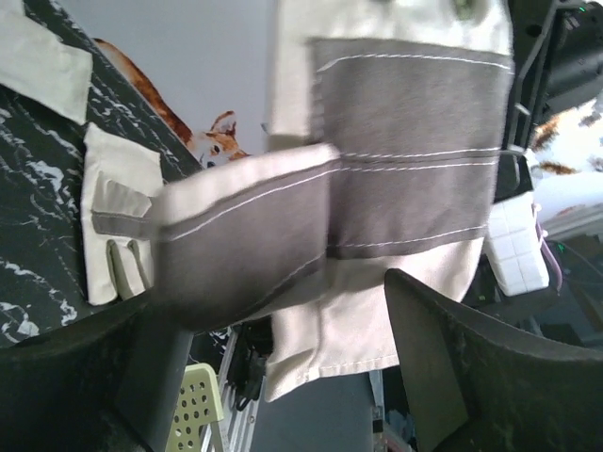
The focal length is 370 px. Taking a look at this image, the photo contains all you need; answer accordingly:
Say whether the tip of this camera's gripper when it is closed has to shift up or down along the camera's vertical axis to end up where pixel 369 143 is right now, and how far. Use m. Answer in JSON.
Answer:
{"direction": "up", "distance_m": 0.050}

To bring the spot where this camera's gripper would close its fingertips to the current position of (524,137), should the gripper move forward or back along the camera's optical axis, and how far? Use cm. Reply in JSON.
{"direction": "forward", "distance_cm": 6.7}

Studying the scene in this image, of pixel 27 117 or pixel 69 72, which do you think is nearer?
pixel 27 117

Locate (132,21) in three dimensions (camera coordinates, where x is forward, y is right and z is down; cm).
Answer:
(63.8, -28.3, -36.4)

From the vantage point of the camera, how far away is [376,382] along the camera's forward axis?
99.6cm

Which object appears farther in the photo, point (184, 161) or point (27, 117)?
point (184, 161)

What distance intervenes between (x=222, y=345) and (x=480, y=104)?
52.9 cm

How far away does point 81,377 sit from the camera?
6.7 centimetres

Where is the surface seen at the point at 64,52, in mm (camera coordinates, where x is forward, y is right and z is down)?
(510, -321, -248)

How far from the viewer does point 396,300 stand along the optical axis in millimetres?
133

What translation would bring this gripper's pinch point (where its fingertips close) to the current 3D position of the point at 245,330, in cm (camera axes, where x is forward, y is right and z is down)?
(48.5, -8.3, 15.6)

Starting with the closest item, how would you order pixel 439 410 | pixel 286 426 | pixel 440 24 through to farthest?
1. pixel 439 410
2. pixel 440 24
3. pixel 286 426

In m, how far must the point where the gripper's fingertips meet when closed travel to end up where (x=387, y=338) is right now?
0.06

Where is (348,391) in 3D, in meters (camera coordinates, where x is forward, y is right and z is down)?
(0.871, 0.127, 0.383)

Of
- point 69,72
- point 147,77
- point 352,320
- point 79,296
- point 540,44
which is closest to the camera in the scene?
point 352,320

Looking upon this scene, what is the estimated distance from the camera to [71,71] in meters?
0.51

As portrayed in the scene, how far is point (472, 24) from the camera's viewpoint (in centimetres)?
13.4

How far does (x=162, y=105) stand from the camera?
2.371 feet

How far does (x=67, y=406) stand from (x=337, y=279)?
105 millimetres

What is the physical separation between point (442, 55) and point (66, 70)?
21.50 inches

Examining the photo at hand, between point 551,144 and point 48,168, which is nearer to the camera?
point 48,168

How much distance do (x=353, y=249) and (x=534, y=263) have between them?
1.218ft

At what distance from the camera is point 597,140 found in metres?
0.65

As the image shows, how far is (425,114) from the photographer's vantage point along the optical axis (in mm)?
137

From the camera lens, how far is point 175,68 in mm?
681

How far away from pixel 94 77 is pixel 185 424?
515 millimetres

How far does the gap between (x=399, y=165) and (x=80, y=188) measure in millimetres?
457
